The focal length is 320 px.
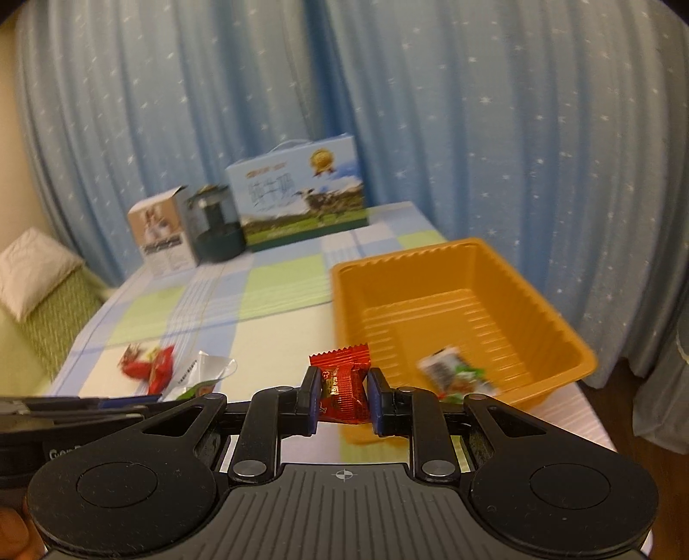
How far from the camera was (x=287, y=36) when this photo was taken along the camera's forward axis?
1.973 feet

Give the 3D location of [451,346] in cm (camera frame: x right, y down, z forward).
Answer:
(12.5, 5.6, 35.8)

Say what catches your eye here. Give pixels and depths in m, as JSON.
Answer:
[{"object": "red candy", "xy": [344, 387], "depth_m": 0.130}]

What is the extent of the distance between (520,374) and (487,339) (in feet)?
0.218

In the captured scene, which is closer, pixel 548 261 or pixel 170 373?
pixel 170 373

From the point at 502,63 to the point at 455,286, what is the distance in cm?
62.8

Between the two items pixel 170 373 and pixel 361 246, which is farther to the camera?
pixel 361 246

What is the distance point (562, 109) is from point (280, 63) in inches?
30.12

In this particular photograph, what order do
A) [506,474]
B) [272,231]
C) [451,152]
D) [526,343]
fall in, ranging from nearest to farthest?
[506,474] < [526,343] < [272,231] < [451,152]

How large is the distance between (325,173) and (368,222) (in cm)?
14.9

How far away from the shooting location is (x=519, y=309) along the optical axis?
318mm

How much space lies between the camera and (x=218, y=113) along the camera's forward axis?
0.807 m

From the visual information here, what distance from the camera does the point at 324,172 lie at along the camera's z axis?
25.26 inches

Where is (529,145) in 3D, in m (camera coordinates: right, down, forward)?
(0.502, -0.413, 0.700)

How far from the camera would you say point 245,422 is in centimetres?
7.6

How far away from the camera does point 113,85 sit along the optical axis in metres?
0.758

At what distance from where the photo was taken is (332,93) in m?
0.763

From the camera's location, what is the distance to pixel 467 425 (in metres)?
0.081
